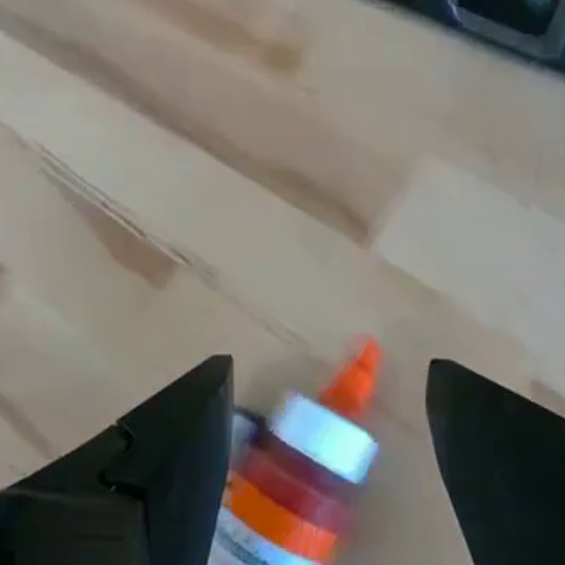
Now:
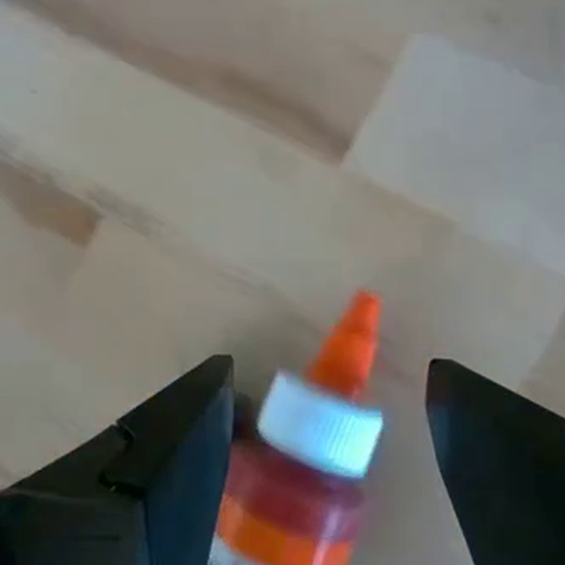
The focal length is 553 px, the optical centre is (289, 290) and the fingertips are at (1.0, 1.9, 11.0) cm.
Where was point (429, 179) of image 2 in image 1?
[432, 264]
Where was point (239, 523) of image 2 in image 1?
[250, 495]
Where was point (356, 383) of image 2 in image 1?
[355, 407]
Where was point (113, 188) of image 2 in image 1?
[191, 246]
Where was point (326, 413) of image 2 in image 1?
[328, 421]
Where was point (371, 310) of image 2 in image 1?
[374, 354]
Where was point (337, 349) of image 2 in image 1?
[343, 380]
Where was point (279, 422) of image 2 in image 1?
[289, 422]
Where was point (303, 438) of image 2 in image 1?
[307, 438]
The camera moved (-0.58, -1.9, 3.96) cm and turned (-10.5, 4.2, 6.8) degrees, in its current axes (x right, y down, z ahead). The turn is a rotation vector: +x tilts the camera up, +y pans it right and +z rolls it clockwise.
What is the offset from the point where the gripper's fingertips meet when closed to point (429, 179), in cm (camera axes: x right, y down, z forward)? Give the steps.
Match in image 1: (432, 264)
Lens distortion: small
With the camera's turn undone = (432, 264) rotated by (10.5, -4.2, -6.8) degrees = (383, 147)
Disparity in x = 383 - 429 = -46 px
Pixels from centre = 383 - 289 = 94 px
Depth = (focal length * move right - pixels from centre * move ahead) / disparity = (553 * (-0.58) - 94 * 3.96) / (-46) = (-320.74 - 372.24) / (-46) = -692.98 / (-46) = 15.1 cm
Right of the camera = (x - centre x) * depth / focal length = (429 - 289) * 15.1 / 553 = 3.8 cm
Down from the camera = (y - centre y) * depth / focal length = (179 - 290) * 15.1 / 553 = -3.0 cm
Offset = (right, down, depth) - fingertips = (3.8, -3.0, 15.1) - (1.0, 1.9, 11.0) = (2.8, -4.9, 4.1) cm
Is that point where the fingertips would close? no
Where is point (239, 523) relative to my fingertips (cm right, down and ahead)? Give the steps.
Match in image 1: (250, 495)
Lens distortion: small
With the camera's turn undone = (250, 495) rotated by (10.5, -4.2, -6.8) degrees = (230, 392)
Disparity in y = 392 - 523 = -131 px
Pixels from centre = 392 - 290 = 102 px
Depth = (focal length * move down - pixels from centre * move ahead) / disparity = (553 * (-1.9) - 102 * 3.96) / (-131) = (-1050.7 - 403.92) / (-131) = -1454.62 / (-131) = 11.1 cm
Right of the camera = (x - centre x) * depth / focal length = (239 - 289) * 11.1 / 553 = -1.0 cm
Down from the camera = (y - centre y) * depth / focal length = (523 - 290) * 11.1 / 553 = 4.7 cm
Offset = (right, down, depth) - fingertips = (-1.0, 4.7, 11.1) - (1.0, 1.9, 11.0) = (-2.0, 2.8, 0.1) cm
Is that point where the fingertips would close? no
